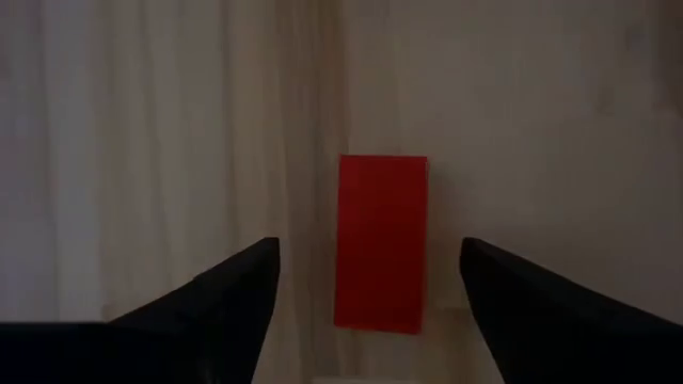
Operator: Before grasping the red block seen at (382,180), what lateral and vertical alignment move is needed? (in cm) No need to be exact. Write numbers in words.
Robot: zero centimetres right and two centimetres up
